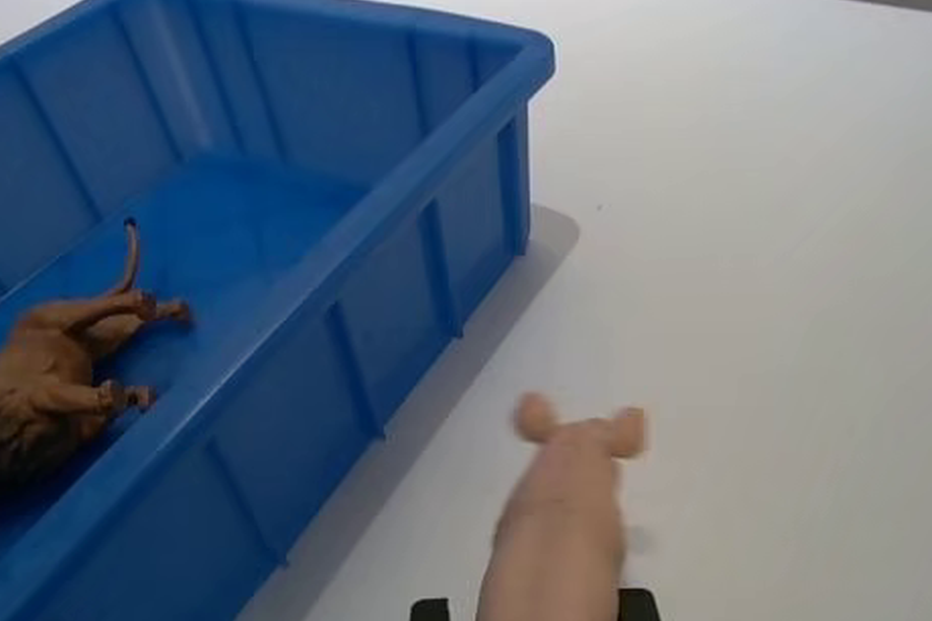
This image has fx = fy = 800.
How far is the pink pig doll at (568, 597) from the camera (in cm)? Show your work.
Physical size: about 2.8 cm
Opposite edges: (482, 588), (615, 603)
Apparent size = sqrt((615 - 482)^2 + (603 - 588)^2) = 134 px
Distance from the camera = focal length * physical size / apparent size = 800 * 2.8 / 134 = 16.7 cm
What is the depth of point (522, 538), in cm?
16.7
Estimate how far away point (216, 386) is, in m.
0.16
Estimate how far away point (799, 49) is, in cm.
38.4
